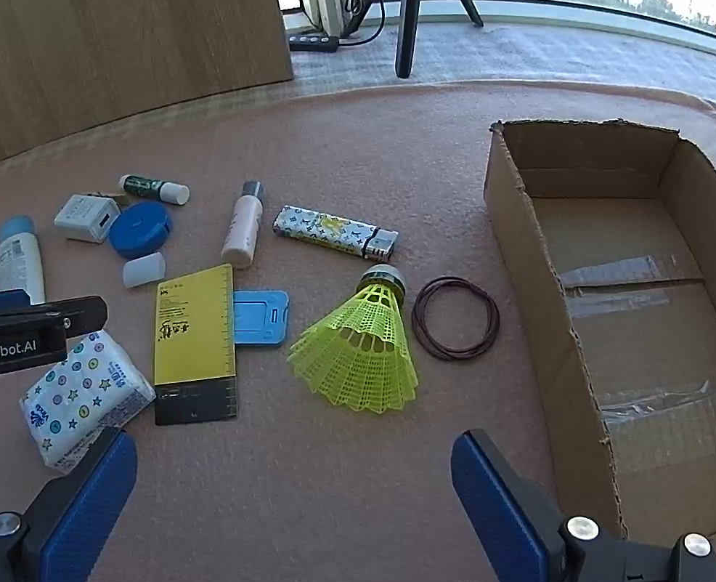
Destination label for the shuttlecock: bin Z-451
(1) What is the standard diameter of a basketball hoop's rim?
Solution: 18 inches (about 46 cm)
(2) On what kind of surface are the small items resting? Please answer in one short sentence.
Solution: The items are resting on a pinkish, cloth-like surface.
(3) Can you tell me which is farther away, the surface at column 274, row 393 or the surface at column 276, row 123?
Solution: That would be the surface at column 276, row 123.
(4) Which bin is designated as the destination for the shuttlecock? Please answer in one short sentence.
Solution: The shuttlecock is designated for bin Z-451.
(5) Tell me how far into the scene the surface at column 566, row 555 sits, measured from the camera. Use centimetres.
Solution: Somewhere near 6.6 centimeters.
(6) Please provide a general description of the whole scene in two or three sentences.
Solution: An assortment of small items, including a yellow-green shuttlecock, a coiled dark cord, small bottles and patterned packets, is spread over a pinkish surface. A brown cardboard box stands on the right, and dark blue and black gripper parts are visible along the lower edge. A wooden panel and a bright window area appear in the background.
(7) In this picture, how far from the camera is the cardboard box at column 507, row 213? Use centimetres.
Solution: Depth: 25.0 centimeters.
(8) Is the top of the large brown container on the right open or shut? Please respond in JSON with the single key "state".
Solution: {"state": "open"}
